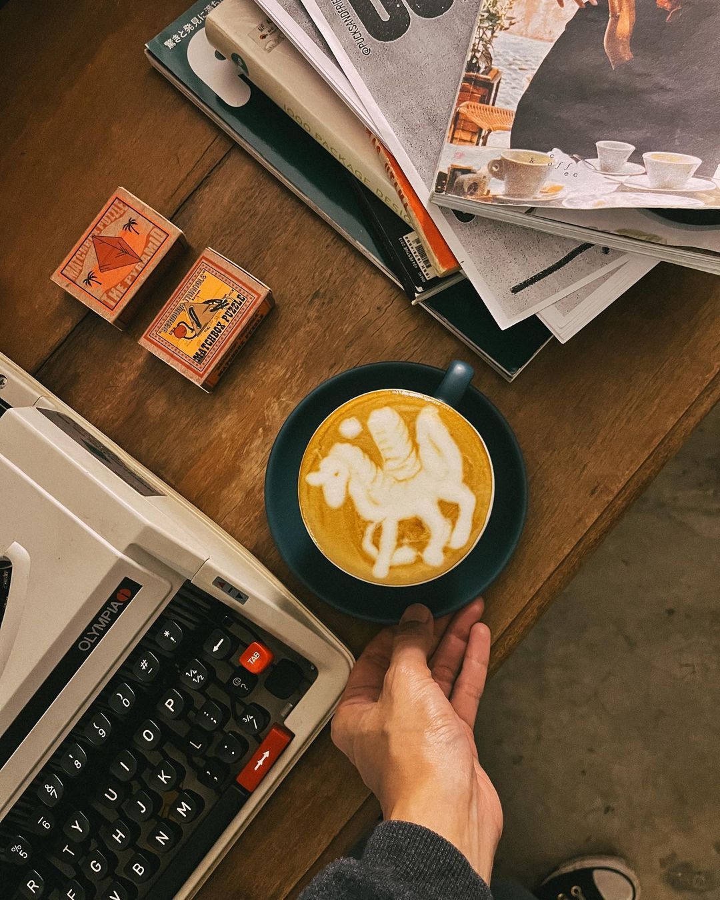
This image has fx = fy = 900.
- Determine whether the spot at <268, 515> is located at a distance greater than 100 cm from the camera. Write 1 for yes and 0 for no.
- 0
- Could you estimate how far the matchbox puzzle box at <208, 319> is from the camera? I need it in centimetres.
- 49.7 cm
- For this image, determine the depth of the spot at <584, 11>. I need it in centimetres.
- 45.3 cm
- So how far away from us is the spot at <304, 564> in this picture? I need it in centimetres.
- 48.9 cm
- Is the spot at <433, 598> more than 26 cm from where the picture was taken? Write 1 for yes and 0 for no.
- 1
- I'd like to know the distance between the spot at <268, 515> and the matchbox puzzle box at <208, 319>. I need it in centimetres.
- 11.4 cm
